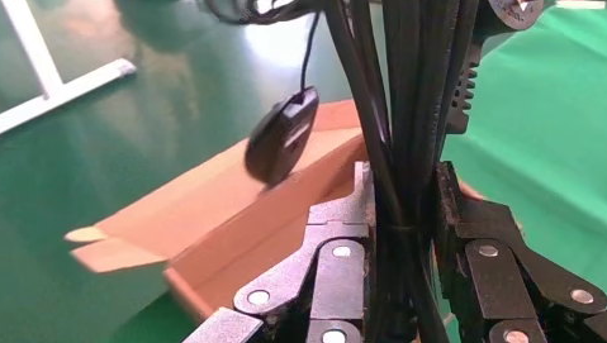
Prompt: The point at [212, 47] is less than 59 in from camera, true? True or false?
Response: False

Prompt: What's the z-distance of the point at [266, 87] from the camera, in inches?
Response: ~80.6 in

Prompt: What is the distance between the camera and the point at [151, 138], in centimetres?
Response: ~187.5 cm

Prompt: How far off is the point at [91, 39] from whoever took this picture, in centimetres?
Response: ~224.5 cm

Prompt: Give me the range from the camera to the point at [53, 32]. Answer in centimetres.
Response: ~228.0 cm

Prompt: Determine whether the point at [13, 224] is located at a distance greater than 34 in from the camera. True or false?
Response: True

